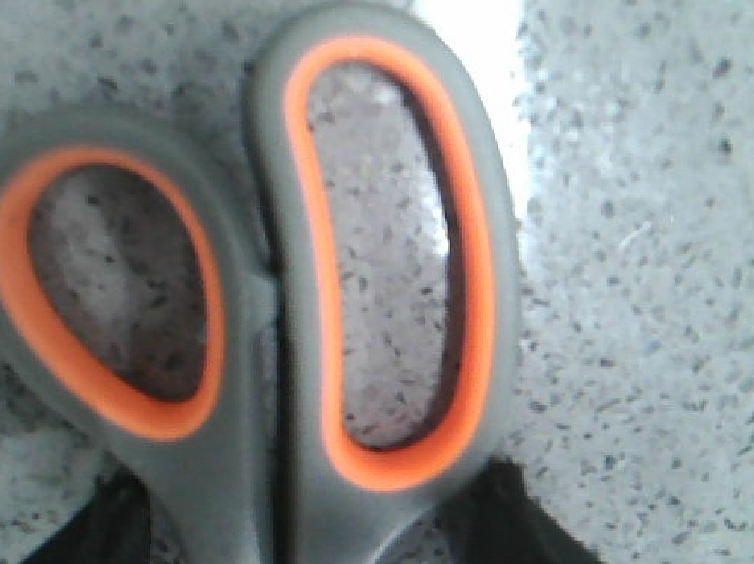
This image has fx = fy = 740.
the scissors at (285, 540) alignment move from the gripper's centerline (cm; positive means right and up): (-0.4, -0.2)
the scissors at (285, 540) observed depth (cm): 11.8
